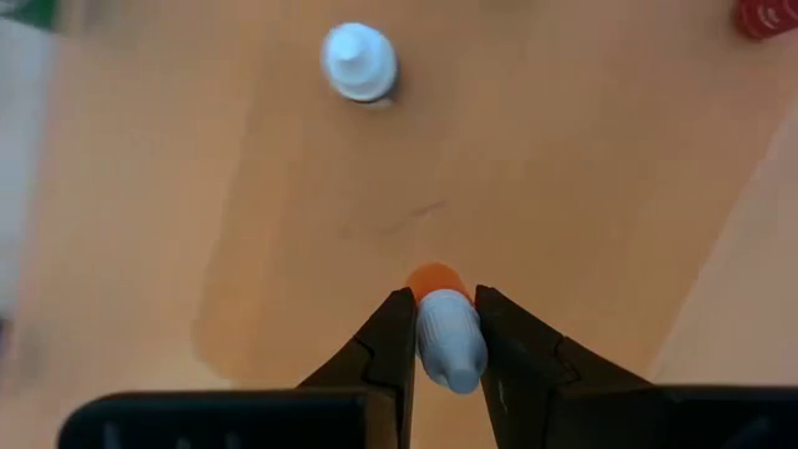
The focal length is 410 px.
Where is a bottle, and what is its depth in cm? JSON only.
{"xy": [358, 56], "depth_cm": 9.9}
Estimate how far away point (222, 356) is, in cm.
15.9
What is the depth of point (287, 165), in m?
0.143
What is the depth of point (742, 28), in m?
0.125
